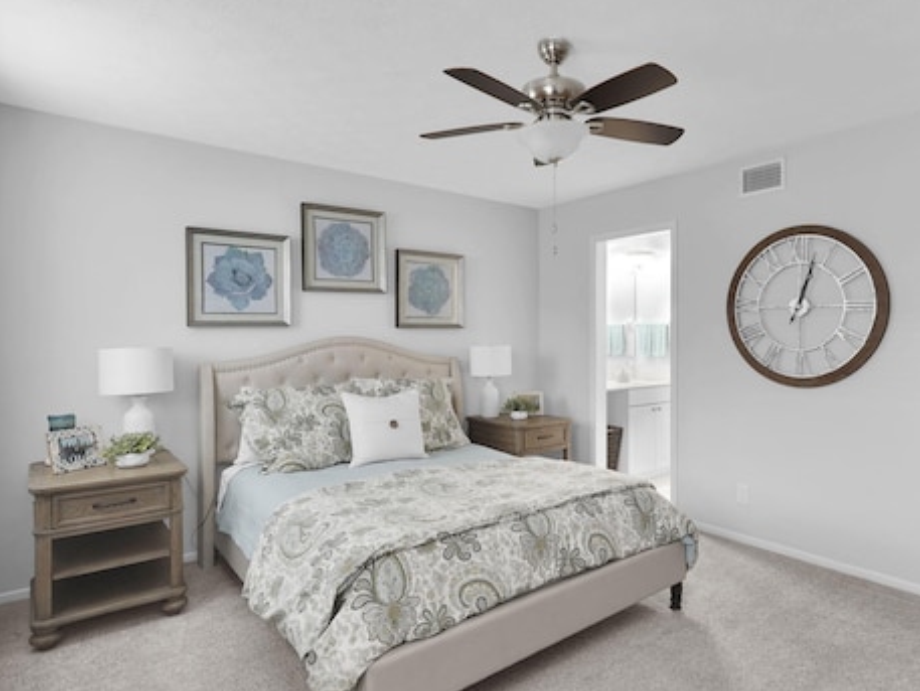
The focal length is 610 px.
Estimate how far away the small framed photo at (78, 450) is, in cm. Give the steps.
Edge pixels: (46, 449), (102, 449)
Physical size ≈ 26.6 cm
Size in the image = 102 - 46 = 56 px
Distance from the camera = focal length · physical size / size in the image = 610 · 26.6 / 56 = 289.8 cm
